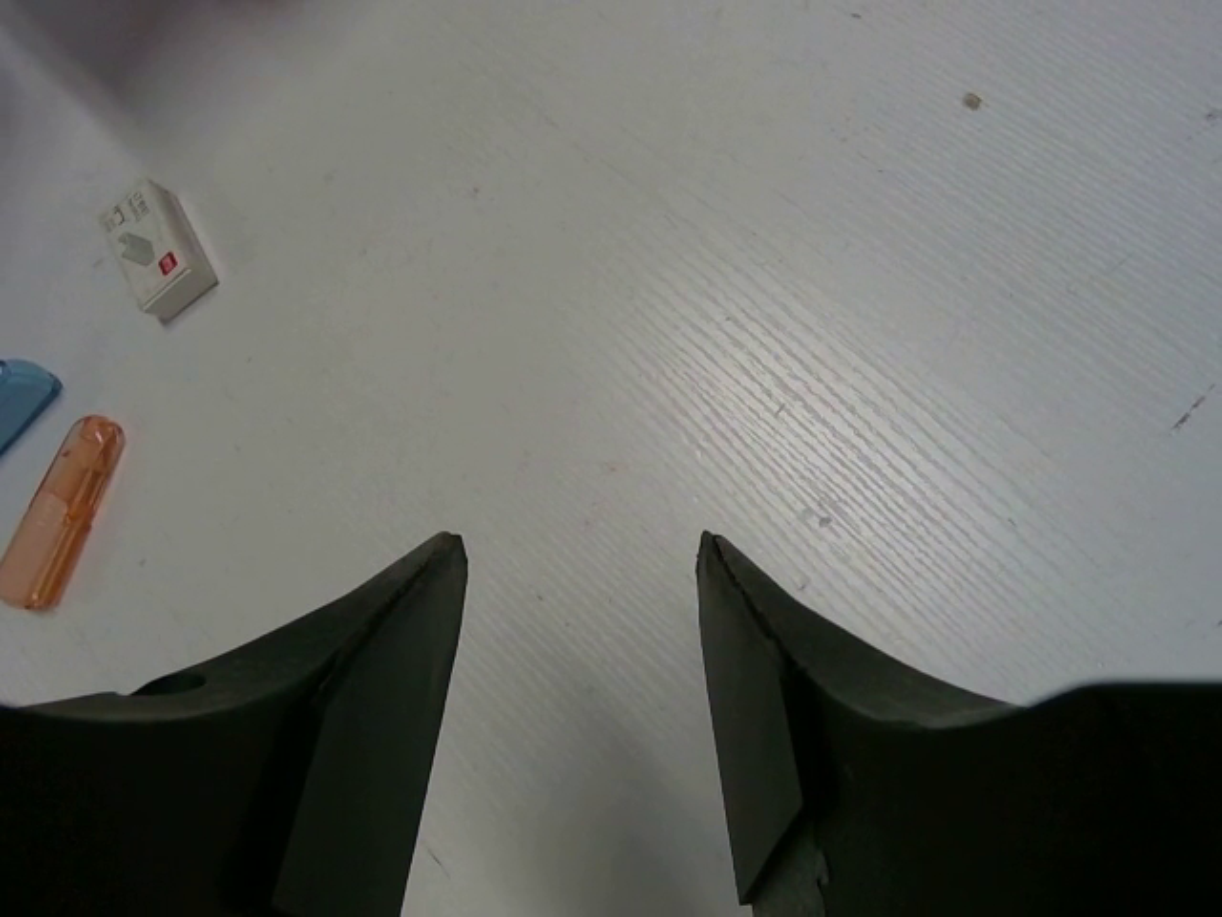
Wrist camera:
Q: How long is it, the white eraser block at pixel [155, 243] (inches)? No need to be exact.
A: 2in.
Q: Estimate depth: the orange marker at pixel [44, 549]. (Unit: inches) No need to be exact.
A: 12in.
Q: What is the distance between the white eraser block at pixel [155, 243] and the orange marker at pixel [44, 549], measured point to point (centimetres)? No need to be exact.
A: 14cm.
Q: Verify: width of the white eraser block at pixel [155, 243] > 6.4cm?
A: No.
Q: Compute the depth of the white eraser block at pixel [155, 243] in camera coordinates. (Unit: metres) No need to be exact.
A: 0.32m.
